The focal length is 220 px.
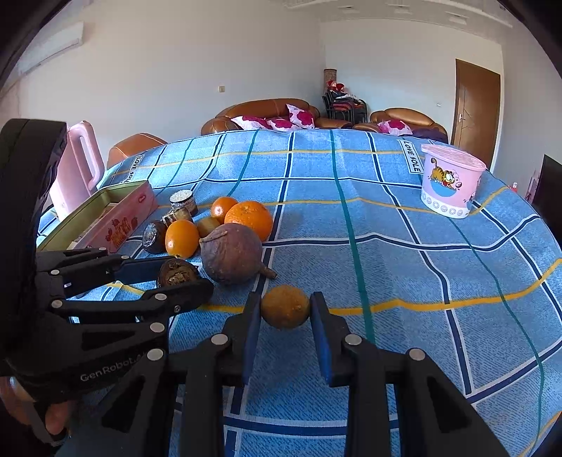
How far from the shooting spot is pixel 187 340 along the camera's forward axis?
13.0 centimetres

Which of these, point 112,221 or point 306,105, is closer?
point 112,221

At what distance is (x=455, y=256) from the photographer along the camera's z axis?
0.575ft

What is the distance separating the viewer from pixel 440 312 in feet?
0.421

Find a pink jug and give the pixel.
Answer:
(79, 158)

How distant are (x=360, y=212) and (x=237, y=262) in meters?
0.160

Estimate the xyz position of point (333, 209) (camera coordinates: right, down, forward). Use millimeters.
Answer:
(59, -38, 250)

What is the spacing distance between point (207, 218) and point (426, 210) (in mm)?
281

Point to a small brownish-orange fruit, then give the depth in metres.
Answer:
(285, 306), 0.107 metres

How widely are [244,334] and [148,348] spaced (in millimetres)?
42

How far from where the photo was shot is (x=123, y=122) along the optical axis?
1.517 metres

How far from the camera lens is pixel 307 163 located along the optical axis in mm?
362

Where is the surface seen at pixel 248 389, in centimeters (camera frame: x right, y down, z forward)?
(-2.1, 8.6, 10.4)

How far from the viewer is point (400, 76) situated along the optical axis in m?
2.545

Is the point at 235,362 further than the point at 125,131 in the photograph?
No

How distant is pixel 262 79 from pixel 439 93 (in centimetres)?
301.3

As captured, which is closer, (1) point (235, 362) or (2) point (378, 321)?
(1) point (235, 362)

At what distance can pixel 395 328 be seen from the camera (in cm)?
12.3

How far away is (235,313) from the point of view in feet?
0.485
